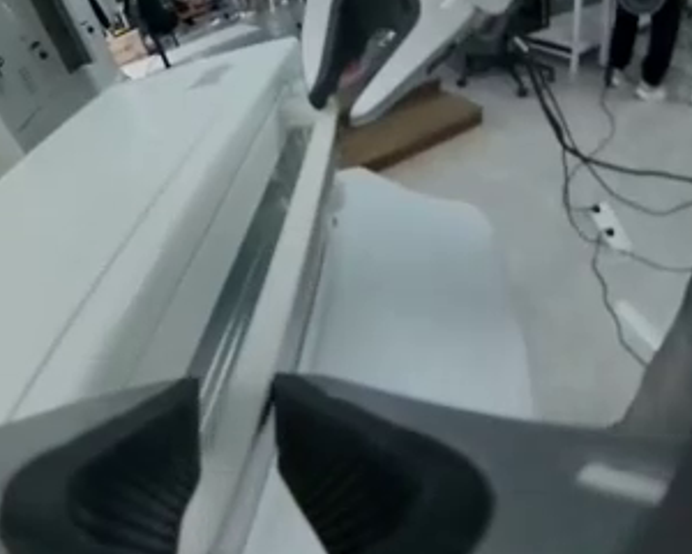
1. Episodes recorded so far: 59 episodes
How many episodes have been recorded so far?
59 episodes
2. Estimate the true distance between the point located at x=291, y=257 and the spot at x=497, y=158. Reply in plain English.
1761 millimeters
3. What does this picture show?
A close-up from a gripper camera shows dark gripper fingers around a long pale bar on the side of a large white object, with a cluttered room behind it.
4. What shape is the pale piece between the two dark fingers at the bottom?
It is long, straight and narrow, like a bar.
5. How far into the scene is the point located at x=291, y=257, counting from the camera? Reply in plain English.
It's about 140 millimeters away.
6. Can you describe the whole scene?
Dark gripper fingers are at the bottom of the view, on either side of a long pale bar that runs along a big white object. Another gripper is near the top, by the far end of the bar. Behind them is a light floor with a brown box-like object, black cables, a wheeled chair base and a person's legs in dark trousers.
